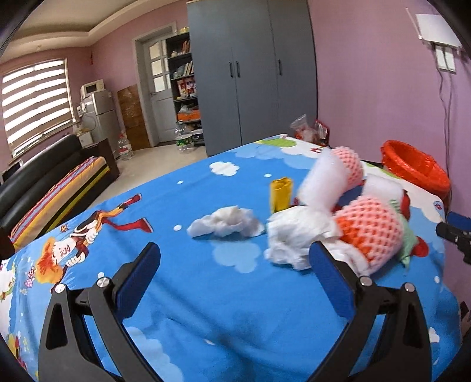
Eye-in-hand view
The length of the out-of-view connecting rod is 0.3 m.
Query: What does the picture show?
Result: Crumpled white and red-patterned wads and a few other items sit on a table with a blue cartoon-print cover, with black gripper fingers in the foreground.
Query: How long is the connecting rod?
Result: The connecting rod is 0.3 m long.
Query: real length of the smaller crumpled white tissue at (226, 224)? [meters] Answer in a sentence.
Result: In the real world, the longest dimension of the smaller crumpled white tissue at (226, 224) is about 0.093 meters.
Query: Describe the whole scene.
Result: A table with a bright blue cartoon-print cover holds crumpled white and reddish wads, a small yellow object and an orange basket. Behind it are a tall grey cabinet, a shelf, a door and pink walls. A striped cover lies over dark seating on the left, near a window with striped blinds.
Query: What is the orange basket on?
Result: The table.
